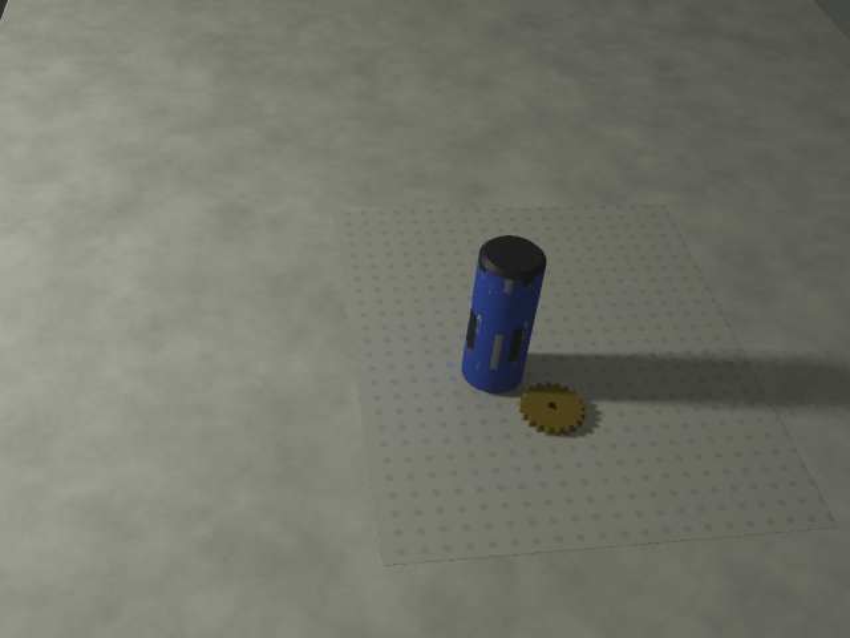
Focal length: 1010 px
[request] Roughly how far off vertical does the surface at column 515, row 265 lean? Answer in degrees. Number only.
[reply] 89
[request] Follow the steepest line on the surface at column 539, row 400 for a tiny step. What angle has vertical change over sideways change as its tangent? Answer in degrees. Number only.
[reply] 0
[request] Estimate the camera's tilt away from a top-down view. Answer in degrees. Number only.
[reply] 48
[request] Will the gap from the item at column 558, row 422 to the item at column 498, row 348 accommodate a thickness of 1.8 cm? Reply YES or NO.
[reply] NO
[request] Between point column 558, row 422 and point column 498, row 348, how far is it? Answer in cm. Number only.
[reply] 7.9
